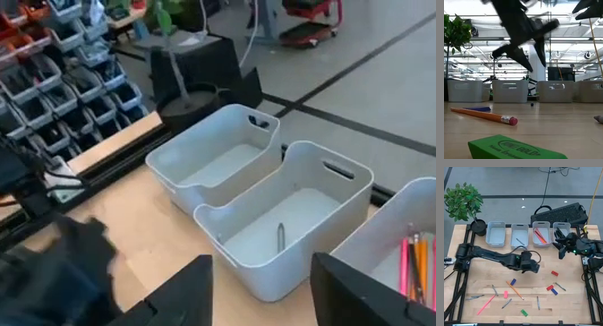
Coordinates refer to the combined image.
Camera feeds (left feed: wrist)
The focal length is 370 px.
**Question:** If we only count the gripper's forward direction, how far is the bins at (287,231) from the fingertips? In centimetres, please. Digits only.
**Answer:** 36.3

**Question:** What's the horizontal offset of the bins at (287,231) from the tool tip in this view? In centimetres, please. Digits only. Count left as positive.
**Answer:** -7.3

